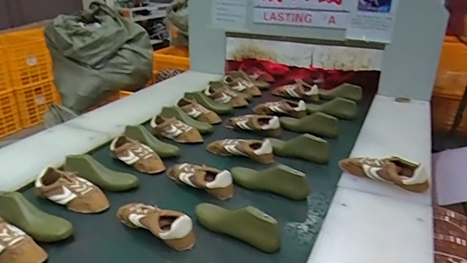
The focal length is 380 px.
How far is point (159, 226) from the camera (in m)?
0.92
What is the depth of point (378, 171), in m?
1.08
